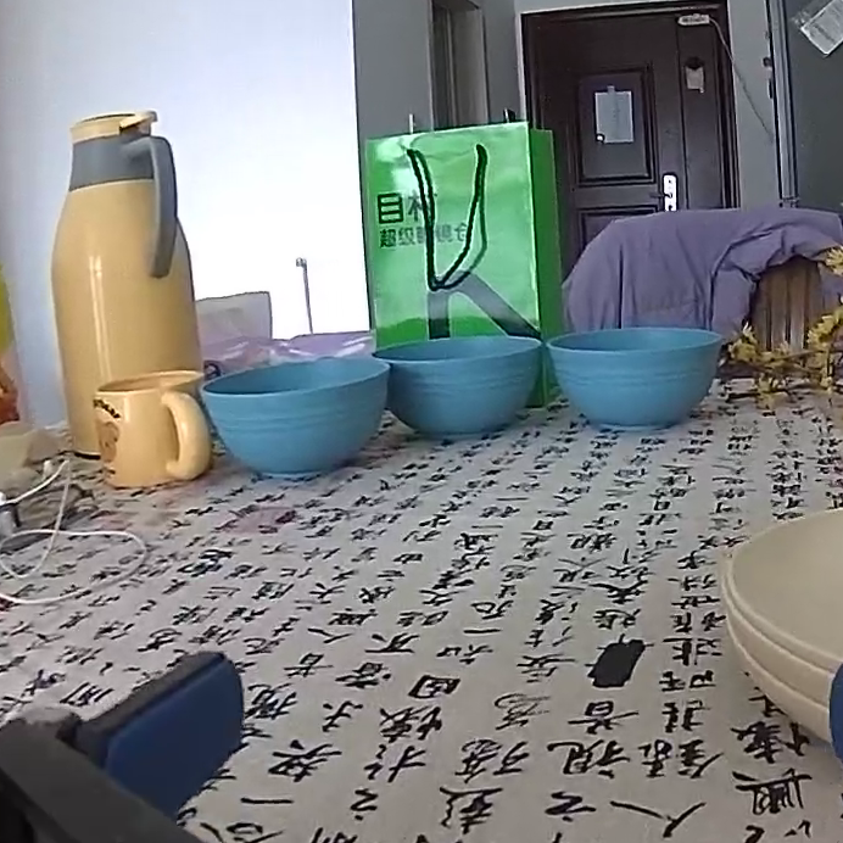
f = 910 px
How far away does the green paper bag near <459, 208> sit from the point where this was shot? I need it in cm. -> approx. 82.1cm
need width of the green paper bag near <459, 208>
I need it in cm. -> approx. 18.7cm
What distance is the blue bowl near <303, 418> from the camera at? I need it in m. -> approx. 0.608m
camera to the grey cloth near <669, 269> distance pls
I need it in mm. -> approx. 1437mm
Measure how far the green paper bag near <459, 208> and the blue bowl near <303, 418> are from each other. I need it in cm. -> approx. 30.6cm
